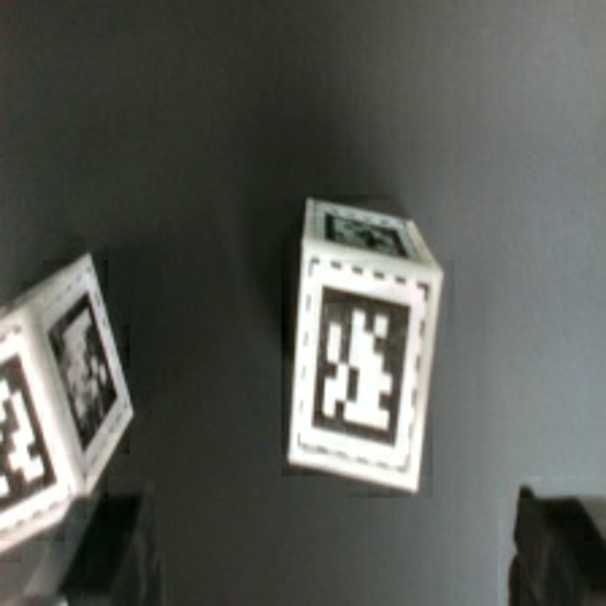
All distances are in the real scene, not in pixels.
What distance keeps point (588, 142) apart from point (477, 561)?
78mm

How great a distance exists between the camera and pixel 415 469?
0.329 feet

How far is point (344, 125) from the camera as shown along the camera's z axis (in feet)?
0.388

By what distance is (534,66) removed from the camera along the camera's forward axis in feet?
0.376

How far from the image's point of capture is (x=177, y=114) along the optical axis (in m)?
0.119

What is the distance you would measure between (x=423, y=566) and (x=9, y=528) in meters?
0.118

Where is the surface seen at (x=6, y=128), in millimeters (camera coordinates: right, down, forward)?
(-85, -27, 121)

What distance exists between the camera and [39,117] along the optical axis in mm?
121

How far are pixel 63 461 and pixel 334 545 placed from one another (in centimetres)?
7.9

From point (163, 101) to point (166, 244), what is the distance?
2.3 centimetres

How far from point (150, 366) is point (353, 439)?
0.067m

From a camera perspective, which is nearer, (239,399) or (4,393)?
(4,393)

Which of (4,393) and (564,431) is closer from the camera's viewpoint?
(4,393)

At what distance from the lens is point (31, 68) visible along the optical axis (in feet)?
0.389

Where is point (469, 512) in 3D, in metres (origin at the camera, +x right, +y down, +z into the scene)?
(0.051, 0.038, 0.135)

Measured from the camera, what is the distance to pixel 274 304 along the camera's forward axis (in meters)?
0.127

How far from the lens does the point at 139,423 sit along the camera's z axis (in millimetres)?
134

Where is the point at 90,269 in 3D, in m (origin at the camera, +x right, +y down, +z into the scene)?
(-0.063, -0.005, 0.125)

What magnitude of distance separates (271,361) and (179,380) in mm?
29

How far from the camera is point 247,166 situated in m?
0.121
